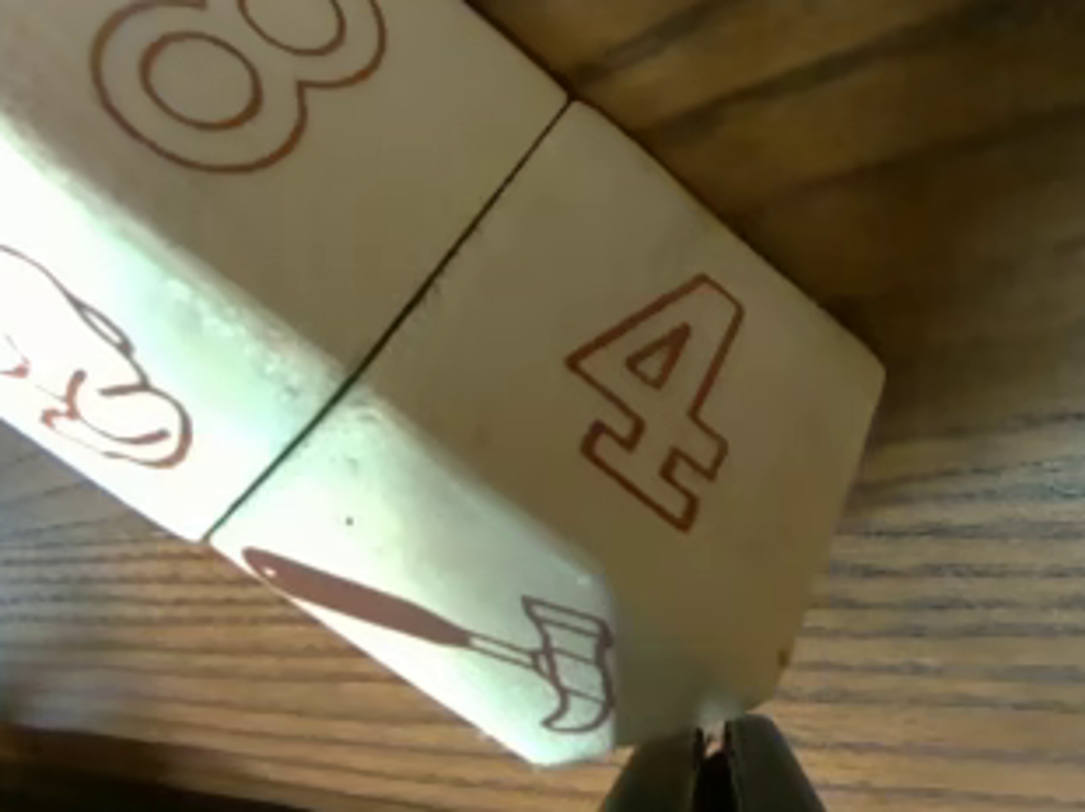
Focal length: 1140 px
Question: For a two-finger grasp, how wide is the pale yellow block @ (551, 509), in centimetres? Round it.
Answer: Approximately 3 centimeters

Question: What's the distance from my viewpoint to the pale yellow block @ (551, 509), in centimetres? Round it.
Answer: Approximately 7 centimeters

